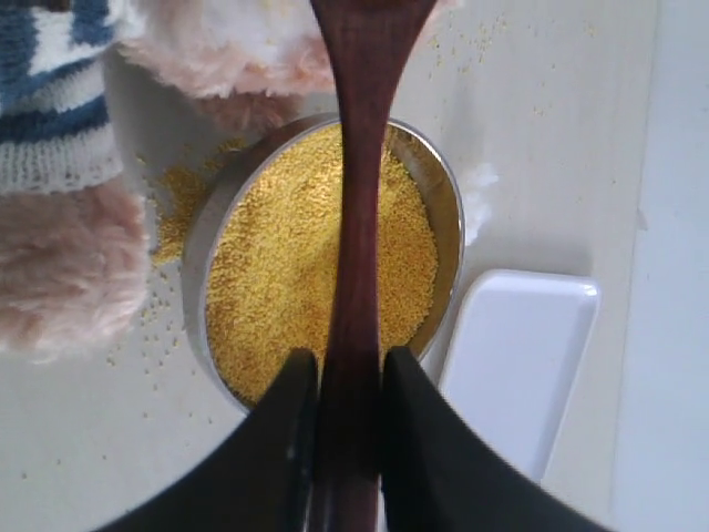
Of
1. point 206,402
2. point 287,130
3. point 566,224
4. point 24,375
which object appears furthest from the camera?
point 566,224

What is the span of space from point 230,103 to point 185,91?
0.062ft

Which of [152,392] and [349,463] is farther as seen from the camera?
[152,392]

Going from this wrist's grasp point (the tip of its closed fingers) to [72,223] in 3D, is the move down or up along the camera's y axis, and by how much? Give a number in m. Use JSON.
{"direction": "up", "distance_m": 0.037}

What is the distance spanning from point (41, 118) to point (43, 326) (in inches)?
1.95

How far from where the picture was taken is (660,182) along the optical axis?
499 mm

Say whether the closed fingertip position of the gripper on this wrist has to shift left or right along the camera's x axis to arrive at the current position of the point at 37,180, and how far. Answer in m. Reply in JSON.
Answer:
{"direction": "left", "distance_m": 0.076}

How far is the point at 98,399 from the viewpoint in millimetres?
247

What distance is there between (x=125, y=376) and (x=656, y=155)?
0.469 metres

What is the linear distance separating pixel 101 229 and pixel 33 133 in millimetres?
27

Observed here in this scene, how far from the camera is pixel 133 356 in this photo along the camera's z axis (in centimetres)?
25.2

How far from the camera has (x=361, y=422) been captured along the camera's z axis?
9.9cm

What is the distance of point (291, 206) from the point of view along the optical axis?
22.9 centimetres

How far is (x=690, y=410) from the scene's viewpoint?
0.553 metres

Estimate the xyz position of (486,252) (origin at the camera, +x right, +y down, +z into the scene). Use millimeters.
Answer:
(98, 7, 398)

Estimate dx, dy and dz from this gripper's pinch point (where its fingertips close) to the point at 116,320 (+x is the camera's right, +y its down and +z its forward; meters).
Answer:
(-0.062, -0.011, 0.026)

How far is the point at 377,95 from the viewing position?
106mm

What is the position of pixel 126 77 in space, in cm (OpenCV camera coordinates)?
(-9.0, -6.6, 22.1)

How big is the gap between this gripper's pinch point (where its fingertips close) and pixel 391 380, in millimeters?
22

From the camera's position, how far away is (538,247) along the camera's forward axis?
0.440 m

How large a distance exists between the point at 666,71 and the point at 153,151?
1.415ft

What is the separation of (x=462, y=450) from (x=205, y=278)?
0.429 feet

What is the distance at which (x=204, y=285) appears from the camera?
191 millimetres

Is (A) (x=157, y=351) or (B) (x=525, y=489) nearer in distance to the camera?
(B) (x=525, y=489)

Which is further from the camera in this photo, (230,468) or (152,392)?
(152,392)

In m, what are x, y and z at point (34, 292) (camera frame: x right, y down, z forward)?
(-0.074, 0.012, 0.129)

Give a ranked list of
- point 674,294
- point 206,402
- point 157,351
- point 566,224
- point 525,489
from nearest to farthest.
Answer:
point 525,489 → point 157,351 → point 206,402 → point 566,224 → point 674,294
